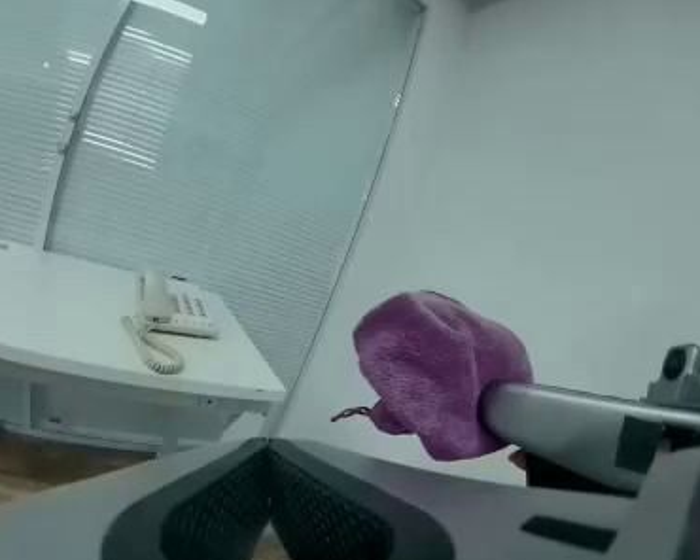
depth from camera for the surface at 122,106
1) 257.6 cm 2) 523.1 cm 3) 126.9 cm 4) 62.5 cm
4) 62.5 cm
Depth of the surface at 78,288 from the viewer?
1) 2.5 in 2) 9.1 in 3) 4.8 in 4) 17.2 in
4) 17.2 in
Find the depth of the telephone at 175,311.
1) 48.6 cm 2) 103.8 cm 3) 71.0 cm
1) 48.6 cm
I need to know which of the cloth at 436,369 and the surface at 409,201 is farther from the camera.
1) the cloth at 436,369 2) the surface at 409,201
2) the surface at 409,201
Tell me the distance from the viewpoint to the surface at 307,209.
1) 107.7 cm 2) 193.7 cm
1) 107.7 cm
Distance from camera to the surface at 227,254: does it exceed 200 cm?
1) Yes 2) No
2) No
